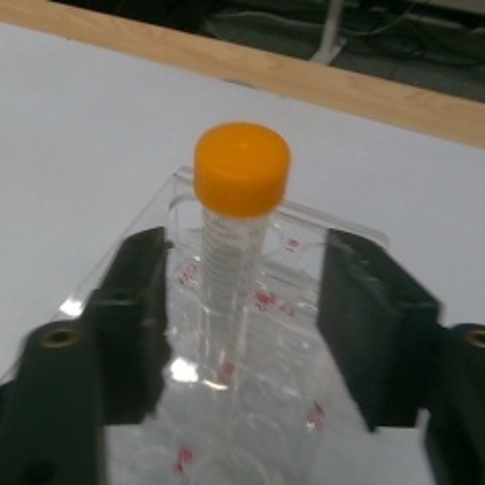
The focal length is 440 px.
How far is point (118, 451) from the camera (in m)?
0.162
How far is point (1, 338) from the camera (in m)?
0.197
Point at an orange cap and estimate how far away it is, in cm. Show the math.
Position in the image: (241, 150)
Edge pixels: (242, 124), (242, 217)
Size in the image = 217 - 124 = 93 px
Real size ~ 2.1 cm
Distance from the camera = focal length * real size / size in the image = 440 * 2.1 / 93 = 9.9 cm
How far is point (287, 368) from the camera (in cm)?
18.3
